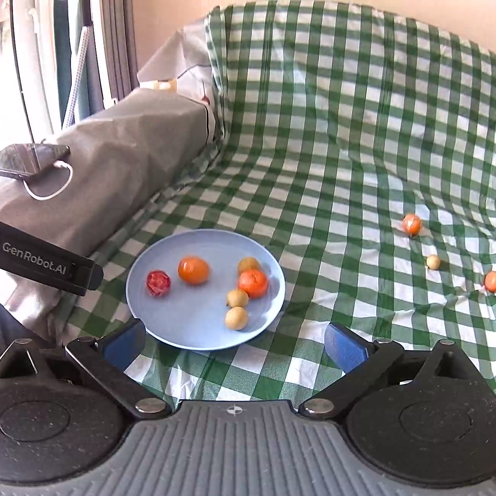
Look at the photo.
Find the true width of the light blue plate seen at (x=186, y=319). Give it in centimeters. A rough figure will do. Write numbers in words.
twenty centimetres
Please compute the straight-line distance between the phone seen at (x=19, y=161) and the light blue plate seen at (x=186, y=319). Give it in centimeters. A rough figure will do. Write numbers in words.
thirty-two centimetres
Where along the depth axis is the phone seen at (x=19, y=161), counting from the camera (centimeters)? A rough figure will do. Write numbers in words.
thirty centimetres
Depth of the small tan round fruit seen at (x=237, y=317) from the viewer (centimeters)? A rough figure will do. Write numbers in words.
thirty-two centimetres
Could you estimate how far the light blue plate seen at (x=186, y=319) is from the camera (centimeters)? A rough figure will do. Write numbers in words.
thirty-three centimetres
